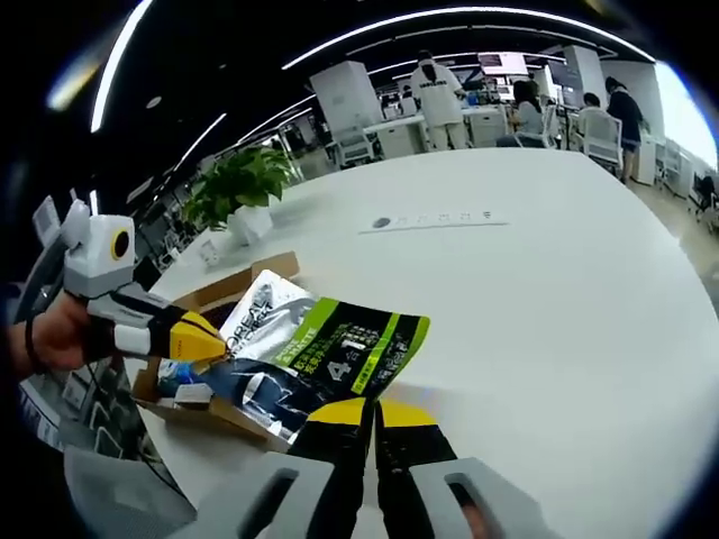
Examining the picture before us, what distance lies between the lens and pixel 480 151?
0.714 meters

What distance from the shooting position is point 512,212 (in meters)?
0.366

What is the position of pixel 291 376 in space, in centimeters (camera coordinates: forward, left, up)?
(13.8, 5.1, -5.5)

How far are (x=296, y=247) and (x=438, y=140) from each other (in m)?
2.518

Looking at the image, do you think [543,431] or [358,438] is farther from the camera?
[543,431]

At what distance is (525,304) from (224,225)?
777 millimetres

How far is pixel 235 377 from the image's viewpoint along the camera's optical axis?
0.141m

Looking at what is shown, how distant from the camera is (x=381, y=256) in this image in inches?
15.34

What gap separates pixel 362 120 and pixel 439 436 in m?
5.501

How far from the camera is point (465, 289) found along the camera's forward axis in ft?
0.922

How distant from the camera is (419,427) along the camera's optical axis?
3.14 inches

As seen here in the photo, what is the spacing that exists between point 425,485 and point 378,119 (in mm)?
5599

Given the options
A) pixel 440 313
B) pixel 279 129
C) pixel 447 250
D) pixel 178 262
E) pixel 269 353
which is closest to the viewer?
pixel 269 353

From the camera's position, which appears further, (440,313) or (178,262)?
(178,262)

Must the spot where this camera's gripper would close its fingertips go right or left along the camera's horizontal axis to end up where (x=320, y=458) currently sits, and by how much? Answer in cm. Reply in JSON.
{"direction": "left", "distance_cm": 2.7}

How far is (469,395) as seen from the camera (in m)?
0.187

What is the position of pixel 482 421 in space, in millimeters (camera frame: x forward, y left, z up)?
(165, -95, -113)

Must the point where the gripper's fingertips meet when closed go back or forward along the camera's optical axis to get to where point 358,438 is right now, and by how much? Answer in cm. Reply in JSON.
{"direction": "back", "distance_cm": 5.5}

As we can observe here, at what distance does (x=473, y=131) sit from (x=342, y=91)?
3.420 meters

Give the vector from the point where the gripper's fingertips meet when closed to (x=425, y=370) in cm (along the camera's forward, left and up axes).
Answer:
(9.5, -4.2, -2.5)

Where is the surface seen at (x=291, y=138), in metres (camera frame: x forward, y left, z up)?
(4.694, 1.952, 3.677)

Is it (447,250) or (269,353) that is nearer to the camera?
(269,353)

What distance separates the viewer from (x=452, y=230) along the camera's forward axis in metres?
0.381

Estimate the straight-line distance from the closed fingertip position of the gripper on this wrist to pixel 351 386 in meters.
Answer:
0.023

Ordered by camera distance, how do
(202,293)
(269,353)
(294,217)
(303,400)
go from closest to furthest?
(303,400)
(269,353)
(202,293)
(294,217)

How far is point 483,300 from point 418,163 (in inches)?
26.63

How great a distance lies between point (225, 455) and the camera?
0.653 ft
